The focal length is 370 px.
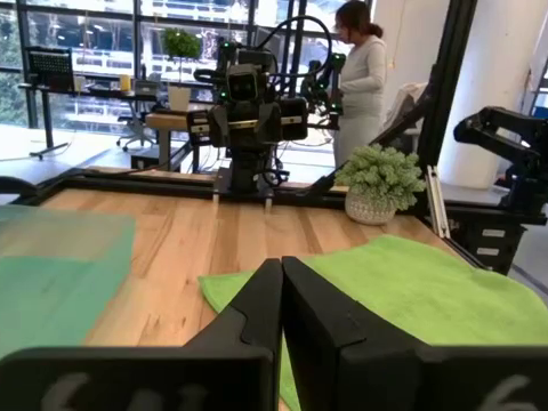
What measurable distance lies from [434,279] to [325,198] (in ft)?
1.035

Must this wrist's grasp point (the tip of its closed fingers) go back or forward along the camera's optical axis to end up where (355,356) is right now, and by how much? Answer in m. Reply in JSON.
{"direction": "back", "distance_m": 0.055}

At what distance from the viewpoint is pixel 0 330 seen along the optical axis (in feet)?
1.041

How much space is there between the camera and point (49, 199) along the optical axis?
639 mm

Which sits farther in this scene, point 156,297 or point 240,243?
point 240,243

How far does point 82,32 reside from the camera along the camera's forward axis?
3.680 m

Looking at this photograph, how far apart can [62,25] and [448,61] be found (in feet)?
13.690

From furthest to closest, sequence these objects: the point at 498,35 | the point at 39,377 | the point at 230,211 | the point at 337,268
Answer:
1. the point at 498,35
2. the point at 230,211
3. the point at 337,268
4. the point at 39,377

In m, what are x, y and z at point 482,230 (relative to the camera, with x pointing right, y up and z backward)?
(0.441, -0.053, -0.820)

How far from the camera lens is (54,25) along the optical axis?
11.922 feet

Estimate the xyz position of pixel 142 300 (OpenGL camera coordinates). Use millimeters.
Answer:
(-145, -104, -393)

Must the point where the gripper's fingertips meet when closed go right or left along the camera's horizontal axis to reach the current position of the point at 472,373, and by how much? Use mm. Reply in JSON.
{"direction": "right", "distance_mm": 18}

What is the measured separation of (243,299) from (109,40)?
14.420 ft

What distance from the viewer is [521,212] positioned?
0.821 meters

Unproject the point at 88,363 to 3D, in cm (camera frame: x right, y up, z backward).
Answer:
(-1.8, -1.5, -3.3)

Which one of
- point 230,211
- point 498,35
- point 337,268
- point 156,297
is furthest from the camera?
point 498,35

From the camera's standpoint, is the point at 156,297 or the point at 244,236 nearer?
the point at 156,297

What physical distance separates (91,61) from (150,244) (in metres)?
4.019

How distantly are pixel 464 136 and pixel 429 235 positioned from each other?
468 millimetres

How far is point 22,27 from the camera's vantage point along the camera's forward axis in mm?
3600

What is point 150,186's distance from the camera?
747mm

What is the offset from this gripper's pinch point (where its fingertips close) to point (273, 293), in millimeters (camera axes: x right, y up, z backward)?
(-1, 1, 30)

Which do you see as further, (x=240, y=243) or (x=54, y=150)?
(x=54, y=150)

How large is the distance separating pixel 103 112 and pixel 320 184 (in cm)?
372.7

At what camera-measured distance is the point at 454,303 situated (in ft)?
1.547

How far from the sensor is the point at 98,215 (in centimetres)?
46.2

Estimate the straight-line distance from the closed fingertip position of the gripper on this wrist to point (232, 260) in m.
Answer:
0.405
